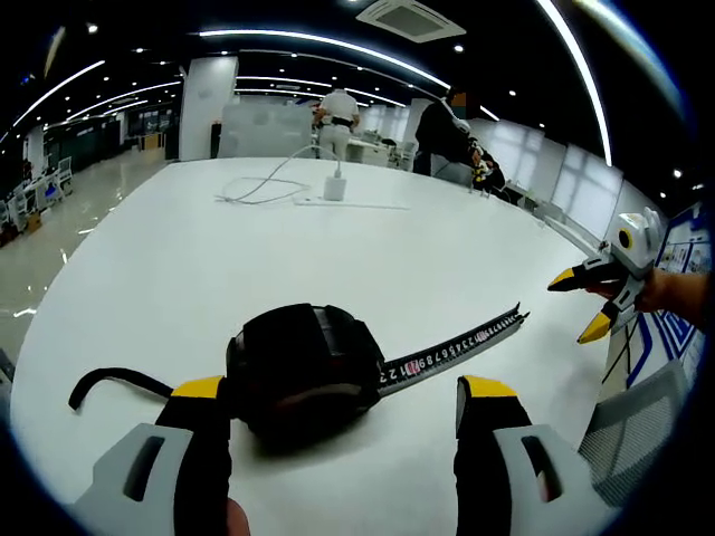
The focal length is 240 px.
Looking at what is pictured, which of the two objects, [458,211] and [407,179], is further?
[407,179]

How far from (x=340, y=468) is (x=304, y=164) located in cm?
90.8

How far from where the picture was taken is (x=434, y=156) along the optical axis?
1.283m

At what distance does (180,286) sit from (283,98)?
22.203 feet

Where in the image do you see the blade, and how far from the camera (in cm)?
(451,350), 20.3 cm

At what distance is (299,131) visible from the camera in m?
0.962

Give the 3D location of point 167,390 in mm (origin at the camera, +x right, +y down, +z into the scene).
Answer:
(-127, 81, 110)

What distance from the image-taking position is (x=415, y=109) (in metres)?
5.115

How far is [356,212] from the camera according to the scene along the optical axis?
0.478 metres

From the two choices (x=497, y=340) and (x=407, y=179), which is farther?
(x=407, y=179)

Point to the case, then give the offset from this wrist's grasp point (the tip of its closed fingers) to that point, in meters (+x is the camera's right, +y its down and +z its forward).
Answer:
[307,366], offset (-0.021, -0.020, -0.025)

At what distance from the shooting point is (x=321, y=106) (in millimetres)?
2256

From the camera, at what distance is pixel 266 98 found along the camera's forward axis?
4659 mm

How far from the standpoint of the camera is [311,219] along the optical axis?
1.327ft

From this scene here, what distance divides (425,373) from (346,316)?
0.363 ft

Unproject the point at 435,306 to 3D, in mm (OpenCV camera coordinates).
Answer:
(100, 41, 270)

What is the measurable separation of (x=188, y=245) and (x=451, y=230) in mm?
531

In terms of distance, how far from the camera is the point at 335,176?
472 millimetres

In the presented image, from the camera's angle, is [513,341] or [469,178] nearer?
[513,341]
